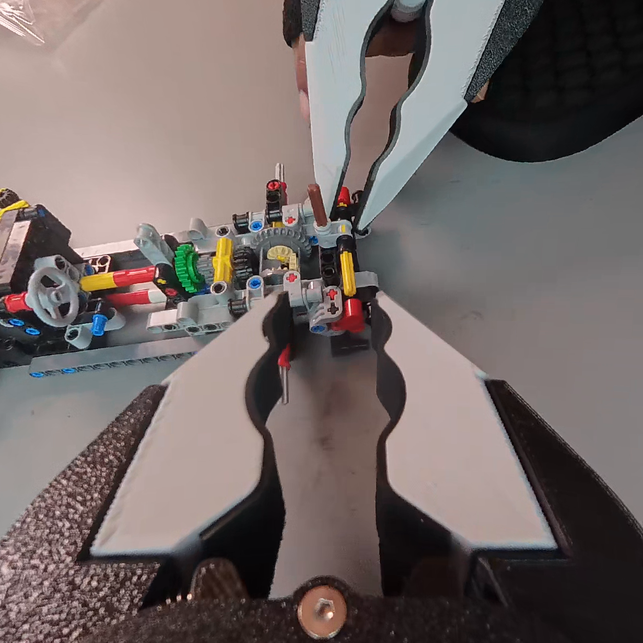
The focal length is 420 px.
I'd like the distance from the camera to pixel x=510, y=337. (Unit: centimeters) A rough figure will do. Around 18 cm.
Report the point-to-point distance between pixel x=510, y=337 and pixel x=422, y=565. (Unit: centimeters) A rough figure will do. Roughly 14 cm.
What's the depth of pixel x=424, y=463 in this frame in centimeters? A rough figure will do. Somewhere near 7 cm.
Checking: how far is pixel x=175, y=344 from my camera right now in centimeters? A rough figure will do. Looks like 20 cm.
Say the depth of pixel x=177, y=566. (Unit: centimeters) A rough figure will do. I'd estimate 6 cm.
